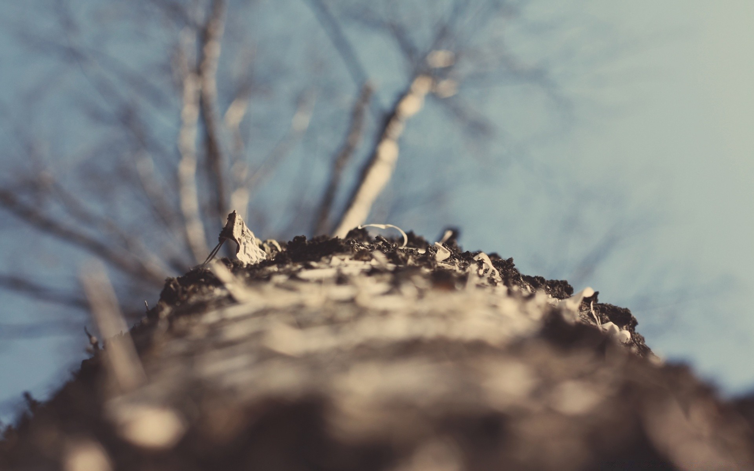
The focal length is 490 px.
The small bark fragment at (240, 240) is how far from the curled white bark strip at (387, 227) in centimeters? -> Close to 7.1 cm.
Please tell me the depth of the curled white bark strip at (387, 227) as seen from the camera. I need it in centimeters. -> About 24.3 cm from the camera.
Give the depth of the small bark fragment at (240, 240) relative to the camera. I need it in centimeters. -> The small bark fragment at (240, 240) sits about 23.4 cm away.
